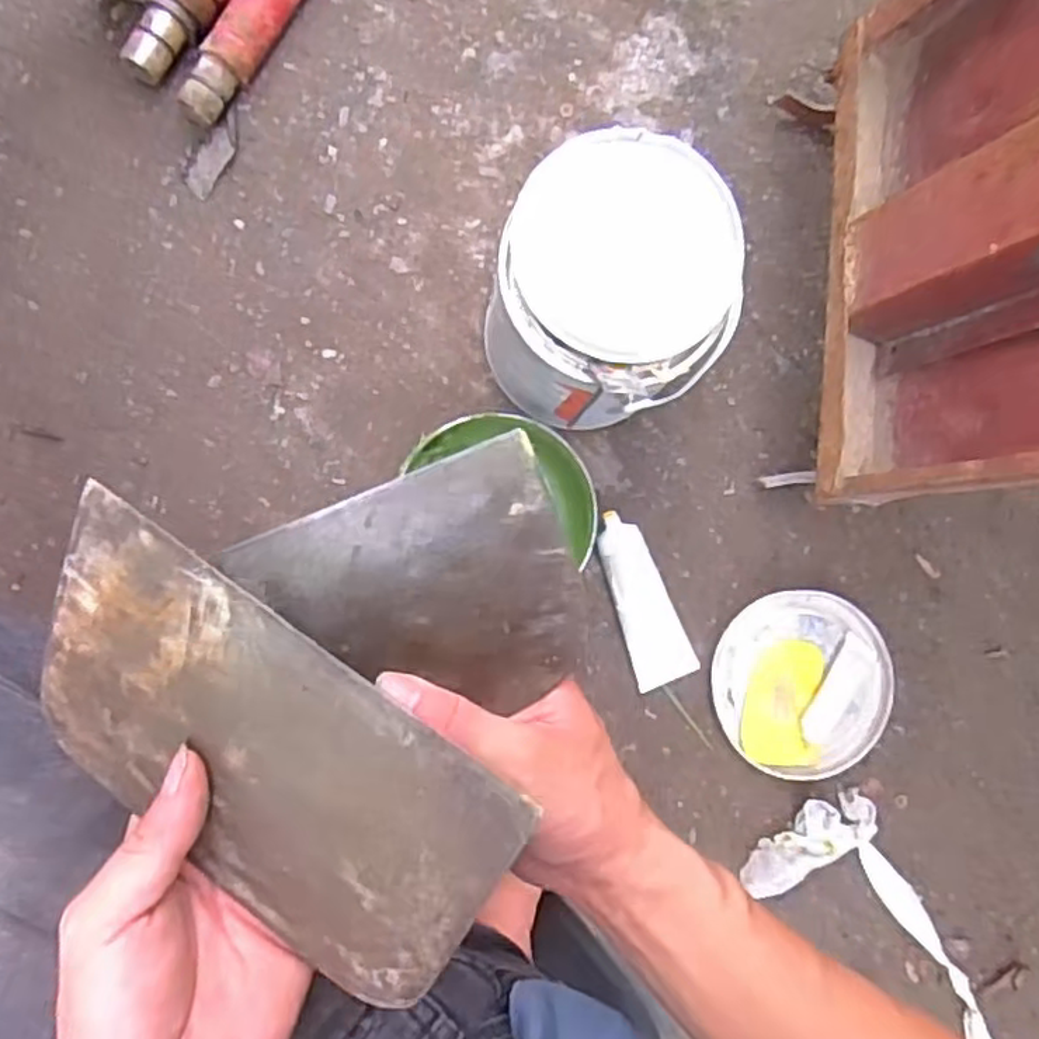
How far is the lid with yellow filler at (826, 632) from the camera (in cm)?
72.0
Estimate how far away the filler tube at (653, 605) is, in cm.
70.9
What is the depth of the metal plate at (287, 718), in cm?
29.4
